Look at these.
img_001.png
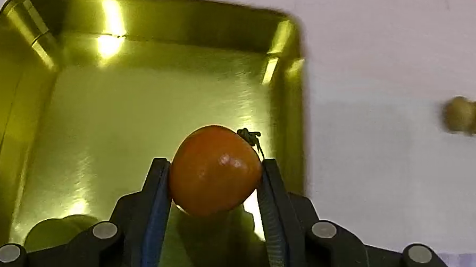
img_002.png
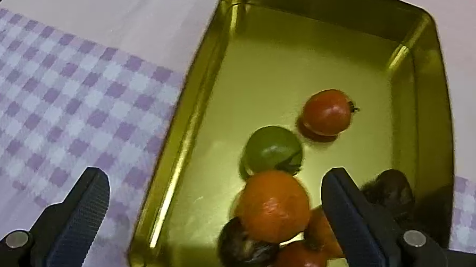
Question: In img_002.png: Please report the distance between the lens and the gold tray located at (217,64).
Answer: 25.5 cm

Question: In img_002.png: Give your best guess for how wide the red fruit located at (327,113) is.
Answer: 3.5 cm

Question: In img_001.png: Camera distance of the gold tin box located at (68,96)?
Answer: 19.4 cm

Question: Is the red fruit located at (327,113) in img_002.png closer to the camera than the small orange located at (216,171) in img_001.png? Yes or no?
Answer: No

